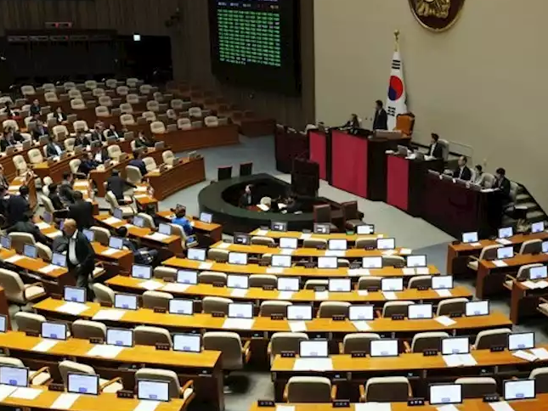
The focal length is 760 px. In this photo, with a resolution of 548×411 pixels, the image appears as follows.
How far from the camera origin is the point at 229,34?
82.7 ft

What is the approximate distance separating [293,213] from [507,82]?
5.19 metres

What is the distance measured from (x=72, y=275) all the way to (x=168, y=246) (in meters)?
1.87

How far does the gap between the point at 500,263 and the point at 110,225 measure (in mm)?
6848

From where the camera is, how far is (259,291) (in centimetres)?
1050

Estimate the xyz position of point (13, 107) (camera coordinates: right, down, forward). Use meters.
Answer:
(-7.54, -2.81, 23.84)

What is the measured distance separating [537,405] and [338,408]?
186 centimetres

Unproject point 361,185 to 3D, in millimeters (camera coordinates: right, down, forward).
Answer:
(2030, -463, 17669)

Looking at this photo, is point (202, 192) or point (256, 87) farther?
point (256, 87)

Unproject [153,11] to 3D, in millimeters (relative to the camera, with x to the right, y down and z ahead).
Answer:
(-4228, -6904, 28815)

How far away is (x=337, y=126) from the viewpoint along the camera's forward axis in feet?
69.1

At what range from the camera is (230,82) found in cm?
2598

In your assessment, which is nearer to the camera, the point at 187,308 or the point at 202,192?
the point at 187,308

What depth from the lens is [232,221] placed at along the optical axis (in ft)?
52.2

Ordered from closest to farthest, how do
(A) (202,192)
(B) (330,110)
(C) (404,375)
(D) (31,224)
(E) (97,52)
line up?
1. (C) (404,375)
2. (D) (31,224)
3. (A) (202,192)
4. (B) (330,110)
5. (E) (97,52)

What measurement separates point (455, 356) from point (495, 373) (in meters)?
0.47

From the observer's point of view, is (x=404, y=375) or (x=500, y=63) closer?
(x=404, y=375)

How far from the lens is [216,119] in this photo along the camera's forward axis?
2409cm

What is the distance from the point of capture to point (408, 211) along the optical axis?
16.4m

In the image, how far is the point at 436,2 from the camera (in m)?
16.9

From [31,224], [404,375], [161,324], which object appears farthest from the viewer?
[31,224]

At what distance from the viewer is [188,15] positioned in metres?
28.2

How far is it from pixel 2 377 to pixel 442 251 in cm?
866
